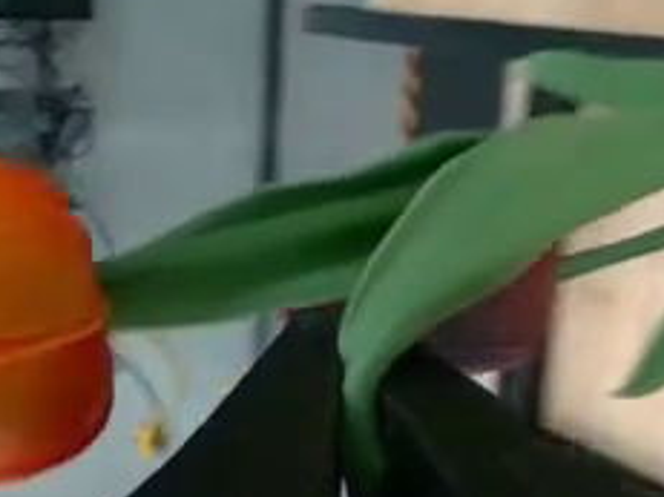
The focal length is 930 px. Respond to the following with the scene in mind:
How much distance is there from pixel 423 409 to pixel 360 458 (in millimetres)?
14

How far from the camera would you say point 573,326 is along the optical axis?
1.621ft

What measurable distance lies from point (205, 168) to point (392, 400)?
7.589 feet

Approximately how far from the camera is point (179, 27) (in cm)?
236.6

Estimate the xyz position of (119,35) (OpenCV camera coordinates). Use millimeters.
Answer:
(-616, -614, 2613)

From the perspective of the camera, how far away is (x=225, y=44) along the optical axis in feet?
7.274

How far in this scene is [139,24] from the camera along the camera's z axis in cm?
251.9

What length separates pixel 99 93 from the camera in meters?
2.756

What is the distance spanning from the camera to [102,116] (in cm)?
276.1

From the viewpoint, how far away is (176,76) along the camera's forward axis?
2412 mm

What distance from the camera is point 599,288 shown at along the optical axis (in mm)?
478

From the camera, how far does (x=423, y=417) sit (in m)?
0.078

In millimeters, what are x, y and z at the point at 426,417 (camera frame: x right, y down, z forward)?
(7, 14, 78)

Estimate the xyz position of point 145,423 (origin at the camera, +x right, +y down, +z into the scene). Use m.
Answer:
(-0.577, 0.533, 2.848)

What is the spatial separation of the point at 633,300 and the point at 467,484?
0.420 metres
